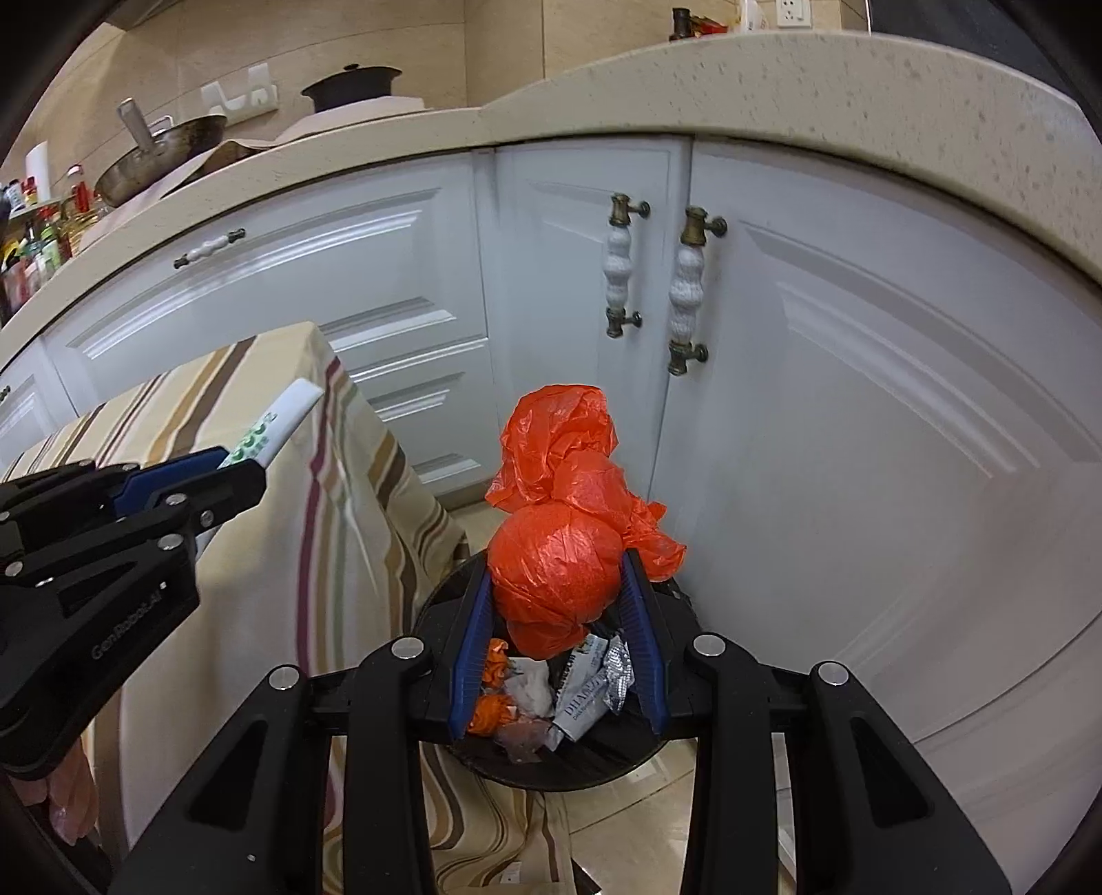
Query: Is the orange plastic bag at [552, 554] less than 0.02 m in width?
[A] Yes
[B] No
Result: [B] No
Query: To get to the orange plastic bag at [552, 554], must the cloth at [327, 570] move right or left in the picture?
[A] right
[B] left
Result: [A] right
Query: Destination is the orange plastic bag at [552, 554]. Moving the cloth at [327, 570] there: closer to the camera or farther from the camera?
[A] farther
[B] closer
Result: [B] closer
